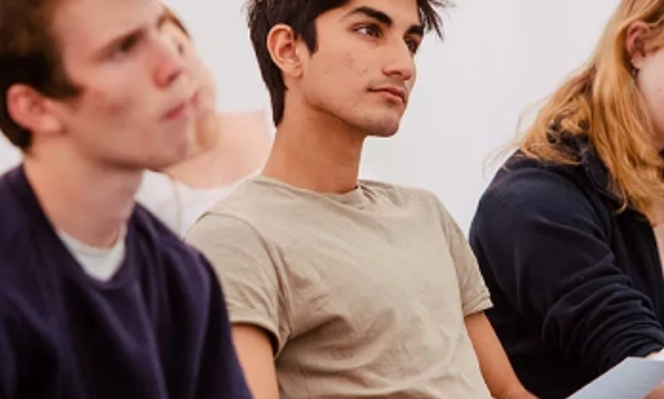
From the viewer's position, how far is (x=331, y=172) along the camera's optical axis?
3.90 m

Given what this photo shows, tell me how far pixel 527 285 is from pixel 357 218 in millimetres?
863

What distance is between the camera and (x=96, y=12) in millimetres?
2537

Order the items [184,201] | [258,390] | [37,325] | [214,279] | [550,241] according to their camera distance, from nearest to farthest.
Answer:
[37,325]
[214,279]
[258,390]
[550,241]
[184,201]

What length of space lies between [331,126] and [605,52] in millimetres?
1426

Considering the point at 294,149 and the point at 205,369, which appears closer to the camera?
the point at 205,369

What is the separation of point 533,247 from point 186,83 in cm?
208

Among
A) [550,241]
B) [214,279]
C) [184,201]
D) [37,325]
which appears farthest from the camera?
[184,201]

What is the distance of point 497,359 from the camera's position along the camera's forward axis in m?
4.32

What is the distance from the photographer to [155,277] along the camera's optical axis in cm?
273

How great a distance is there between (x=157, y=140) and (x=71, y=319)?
0.55 ft

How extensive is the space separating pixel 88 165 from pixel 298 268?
110 centimetres

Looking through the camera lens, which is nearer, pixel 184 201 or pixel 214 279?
pixel 214 279

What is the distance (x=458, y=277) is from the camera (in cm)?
420

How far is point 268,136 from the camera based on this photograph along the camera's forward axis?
735 cm

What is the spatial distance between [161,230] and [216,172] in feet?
13.8

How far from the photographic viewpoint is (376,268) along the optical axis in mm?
3784

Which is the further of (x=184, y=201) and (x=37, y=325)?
(x=184, y=201)

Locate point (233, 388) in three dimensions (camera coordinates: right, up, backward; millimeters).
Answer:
(-90, -174, -2878)

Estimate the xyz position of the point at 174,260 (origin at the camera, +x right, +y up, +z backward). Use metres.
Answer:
(-0.14, -0.05, -2.80)

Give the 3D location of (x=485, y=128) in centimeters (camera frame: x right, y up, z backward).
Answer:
(40, 18, -803)

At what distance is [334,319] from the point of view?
3686 millimetres

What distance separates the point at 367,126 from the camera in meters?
3.85
